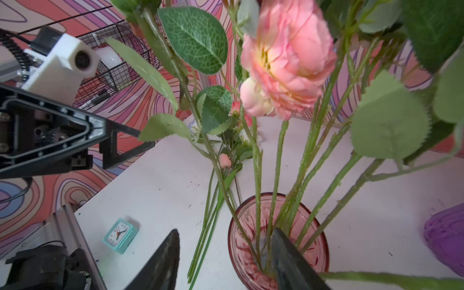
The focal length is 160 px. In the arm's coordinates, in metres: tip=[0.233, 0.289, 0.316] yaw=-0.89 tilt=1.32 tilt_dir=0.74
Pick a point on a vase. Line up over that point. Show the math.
Vase: at (247, 274)
Going straight down, the gripper lands at: (241, 278)
Offset right in the picture ~ 0.005 m
Offset up in the picture ~ 0.003 m
Picture right, in the arm's axes = (cos(yaw), sin(yaw)) = (cos(-0.89), sin(-0.89)) = (0.629, -0.777)
Picture up, in the arm's axes = (-sin(yaw), cos(yaw)) = (0.777, 0.629)
Move = offset right * picture right + offset up * picture up = 0.005 * (0.629, -0.777) + 0.003 * (0.777, 0.629) = (0.005, -0.002) m
Target = tip + move = (0.233, 0.289) + (0.005, -0.002) = (0.238, 0.287) m
Length of the move = sqrt(0.005**2 + (-0.002)**2) = 0.005 m
Lined up before moving (within 0.02 m)? 0.005 < 0.02, so yes
